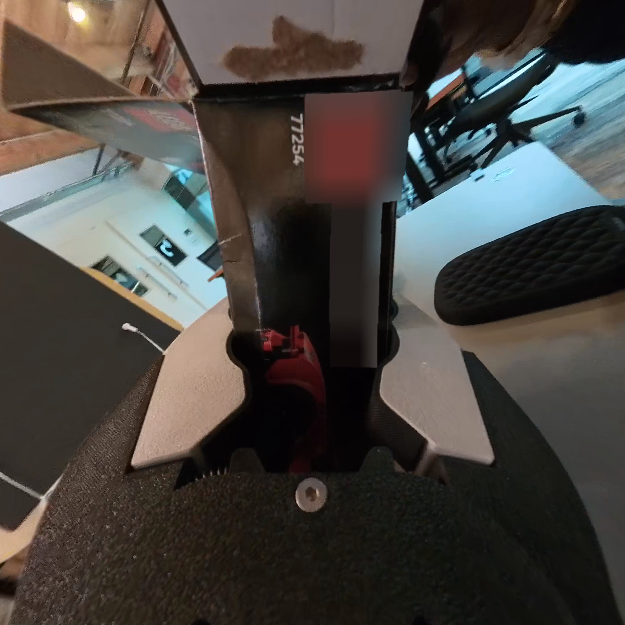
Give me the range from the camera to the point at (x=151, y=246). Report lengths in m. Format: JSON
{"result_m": 4.805}
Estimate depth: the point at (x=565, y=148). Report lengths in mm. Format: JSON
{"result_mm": 1586}
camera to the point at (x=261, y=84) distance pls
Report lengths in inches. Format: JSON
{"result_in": 2.6}
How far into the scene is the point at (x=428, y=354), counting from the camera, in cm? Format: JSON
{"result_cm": 8.7}
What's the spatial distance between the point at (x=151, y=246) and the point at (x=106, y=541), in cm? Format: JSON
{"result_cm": 571.6}
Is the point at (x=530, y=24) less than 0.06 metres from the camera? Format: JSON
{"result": false}
